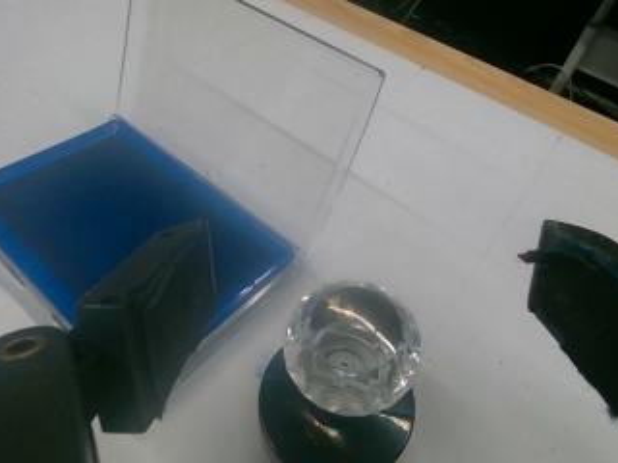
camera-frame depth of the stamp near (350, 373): 0.101 meters.
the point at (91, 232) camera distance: 0.188 meters.
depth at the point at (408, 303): 0.193 meters.
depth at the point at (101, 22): 0.338 meters.
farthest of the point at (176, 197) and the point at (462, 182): The point at (462, 182).
